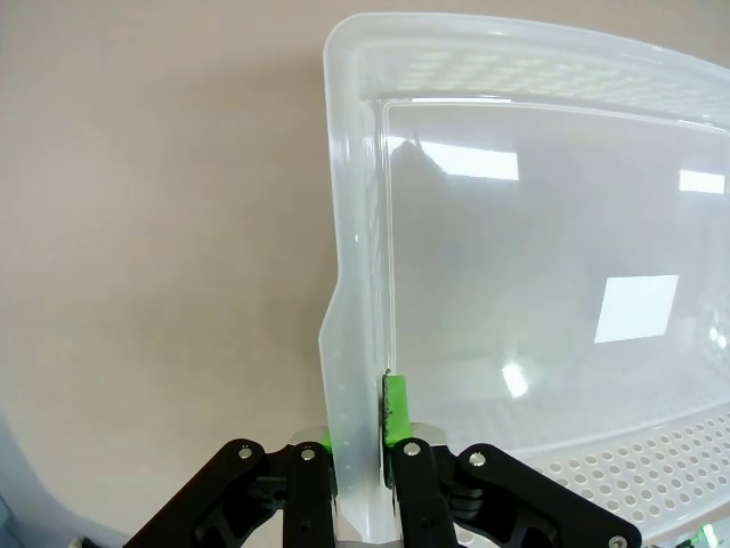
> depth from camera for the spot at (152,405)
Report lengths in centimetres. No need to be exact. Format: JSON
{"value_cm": 24}
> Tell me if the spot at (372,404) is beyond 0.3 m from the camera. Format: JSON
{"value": false}
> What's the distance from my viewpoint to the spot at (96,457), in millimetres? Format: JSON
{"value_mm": 278}
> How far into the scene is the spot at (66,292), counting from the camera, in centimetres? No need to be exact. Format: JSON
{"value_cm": 22}
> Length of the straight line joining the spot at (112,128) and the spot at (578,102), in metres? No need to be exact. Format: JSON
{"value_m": 0.23}
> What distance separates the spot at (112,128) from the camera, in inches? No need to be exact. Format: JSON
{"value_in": 7}
